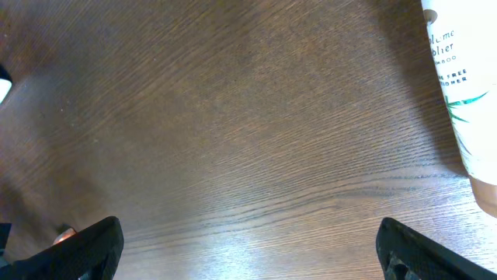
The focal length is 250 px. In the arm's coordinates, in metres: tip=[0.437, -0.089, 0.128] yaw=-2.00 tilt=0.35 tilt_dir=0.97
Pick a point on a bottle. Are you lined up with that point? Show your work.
Bottle: at (461, 19)
Where the gripper would land: (301, 126)
Error right in the picture ~ 0.077 m
Error up in the picture ~ 0.077 m
Picture right, in the arm's axes = (cos(yaw), sin(yaw)) = (cos(-2.00), sin(-2.00)) = (-0.416, -0.909)
Picture up, in the arm's axes = (-sin(yaw), cos(yaw)) = (0.909, -0.416)
Move = error right * picture right + error up * picture up = 0.077 * (-0.416, -0.909) + 0.077 * (0.909, -0.416) = (0.038, -0.102) m
New position = tip + move = (0.437, -0.089) + (0.038, -0.102) = (0.475, -0.191) m
Distance to move = sqrt(0.038**2 + (-0.102)**2) = 0.109 m
Lined up (within 0.02 m)? 0.109 >= 0.02, so no
